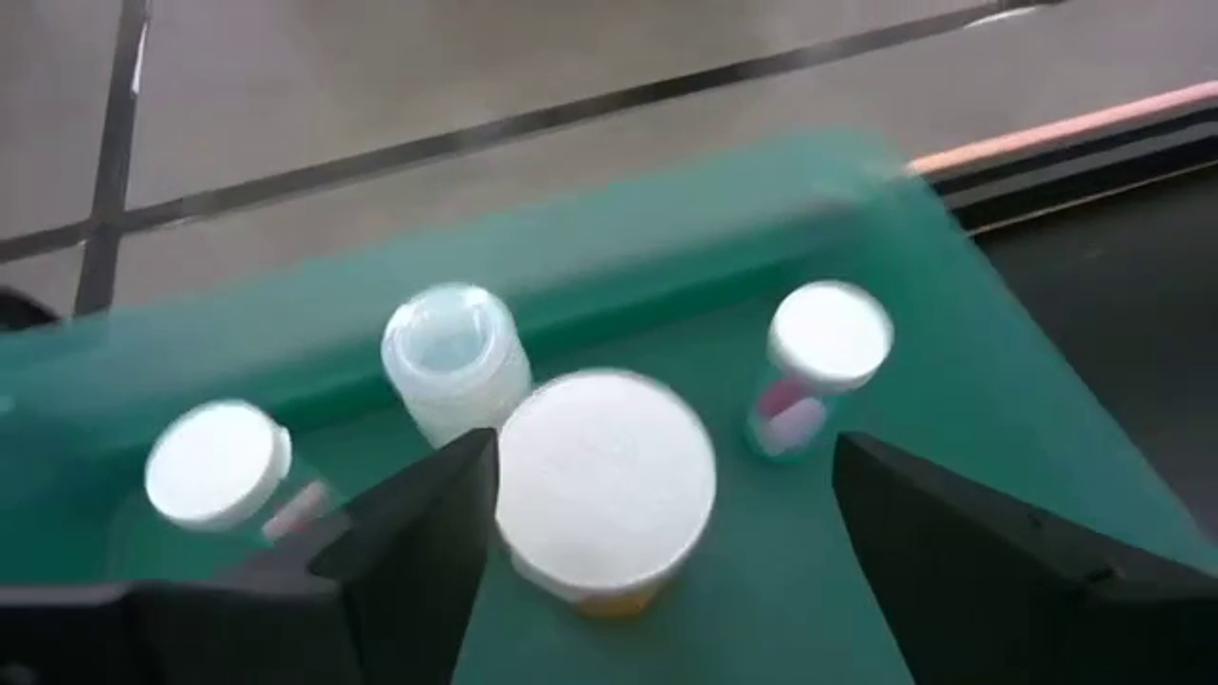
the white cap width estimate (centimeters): 4.6
